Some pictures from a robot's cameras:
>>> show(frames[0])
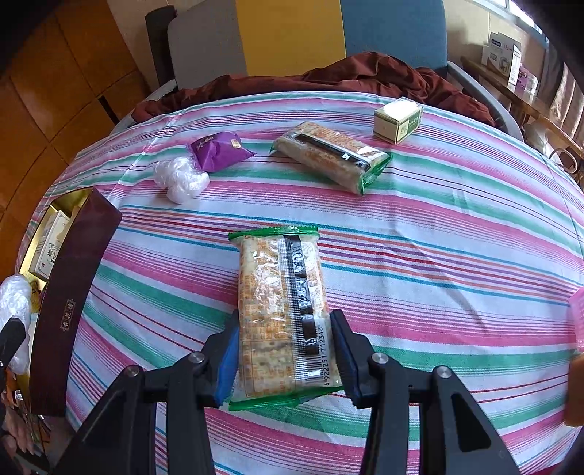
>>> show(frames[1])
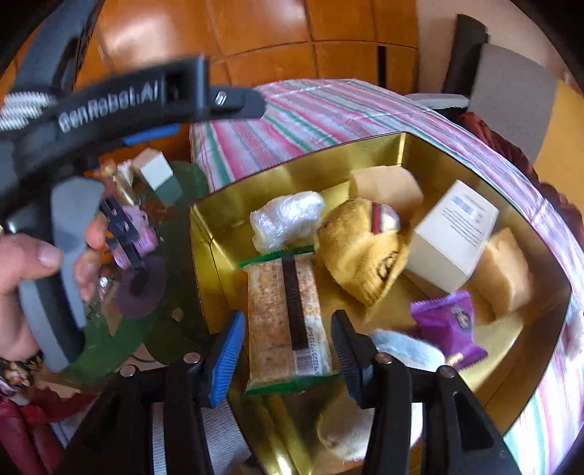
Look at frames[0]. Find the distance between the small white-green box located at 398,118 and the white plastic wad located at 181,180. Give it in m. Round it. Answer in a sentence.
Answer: The small white-green box located at 398,118 and the white plastic wad located at 181,180 sit about 0.22 metres from each other.
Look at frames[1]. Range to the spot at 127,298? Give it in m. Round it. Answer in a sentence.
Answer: Along the camera's viewing axis, the spot at 127,298 is 0.22 metres out.
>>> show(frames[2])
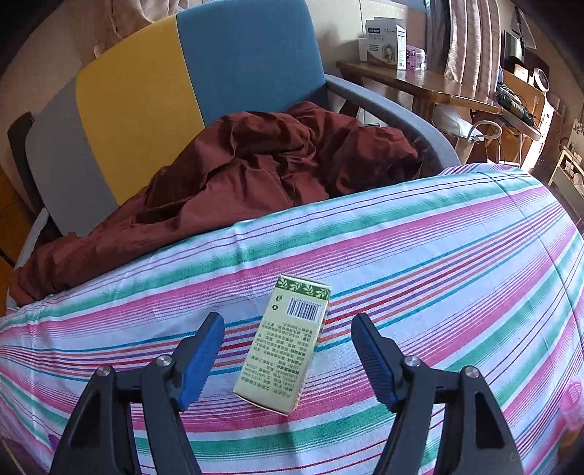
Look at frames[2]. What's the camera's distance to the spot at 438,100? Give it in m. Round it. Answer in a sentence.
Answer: The distance from the camera to the spot at 438,100 is 0.38 metres.
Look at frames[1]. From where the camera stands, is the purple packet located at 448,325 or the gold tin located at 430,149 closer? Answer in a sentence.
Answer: The nearer to the camera, of the purple packet located at 448,325 and the gold tin located at 430,149, is the purple packet.
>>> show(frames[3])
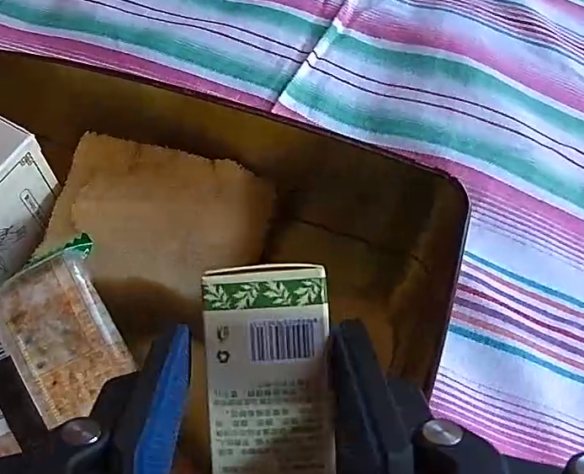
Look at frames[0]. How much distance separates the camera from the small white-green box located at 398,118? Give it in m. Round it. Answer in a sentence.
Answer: The picture puts the small white-green box located at 398,118 at a depth of 0.17 metres.
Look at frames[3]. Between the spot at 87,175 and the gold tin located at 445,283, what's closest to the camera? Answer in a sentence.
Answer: The nearer to the camera, of the spot at 87,175 and the gold tin located at 445,283, is the gold tin located at 445,283.
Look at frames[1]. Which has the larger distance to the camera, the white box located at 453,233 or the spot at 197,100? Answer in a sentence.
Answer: Of the white box located at 453,233 and the spot at 197,100, the one with the larger depth is the white box located at 453,233.
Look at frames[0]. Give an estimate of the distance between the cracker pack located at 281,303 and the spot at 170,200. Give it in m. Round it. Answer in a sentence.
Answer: The estimated distance from the spot at 170,200 to the cracker pack located at 281,303 is 0.16 metres.
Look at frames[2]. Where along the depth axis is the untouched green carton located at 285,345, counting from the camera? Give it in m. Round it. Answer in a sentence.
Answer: The camera sees the untouched green carton located at 285,345 at a depth of 0.10 metres.
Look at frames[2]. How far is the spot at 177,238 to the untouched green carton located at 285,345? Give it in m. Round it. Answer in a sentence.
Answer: The distance of the spot at 177,238 from the untouched green carton located at 285,345 is about 0.16 metres.
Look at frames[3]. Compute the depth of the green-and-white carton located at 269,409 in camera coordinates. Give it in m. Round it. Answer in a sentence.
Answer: The camera sees the green-and-white carton located at 269,409 at a depth of 0.12 metres.
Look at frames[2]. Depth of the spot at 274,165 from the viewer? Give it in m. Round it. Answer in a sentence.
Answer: The distance between the lens and the spot at 274,165 is 0.31 metres.
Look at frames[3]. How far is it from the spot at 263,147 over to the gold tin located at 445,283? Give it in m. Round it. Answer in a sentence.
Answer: The segment joining the spot at 263,147 and the gold tin located at 445,283 has a length of 0.07 metres.
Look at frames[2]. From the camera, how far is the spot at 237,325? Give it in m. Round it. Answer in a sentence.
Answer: Along the camera's viewing axis, the spot at 237,325 is 0.14 metres out.
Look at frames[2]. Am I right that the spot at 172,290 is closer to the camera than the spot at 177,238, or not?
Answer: yes
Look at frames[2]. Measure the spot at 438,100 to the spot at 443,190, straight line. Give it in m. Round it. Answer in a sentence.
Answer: The distance separating the spot at 438,100 and the spot at 443,190 is roughly 0.45 metres.
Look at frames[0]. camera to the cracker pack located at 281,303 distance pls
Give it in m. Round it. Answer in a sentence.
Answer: The cracker pack located at 281,303 appears at a camera distance of 0.11 metres.
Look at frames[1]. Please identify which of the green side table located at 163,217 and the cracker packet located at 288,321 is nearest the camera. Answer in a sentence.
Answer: Of the cracker packet located at 288,321 and the green side table located at 163,217, the one nearer the lens is the cracker packet.
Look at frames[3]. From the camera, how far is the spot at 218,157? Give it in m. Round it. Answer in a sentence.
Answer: The picture puts the spot at 218,157 at a depth of 0.17 metres.
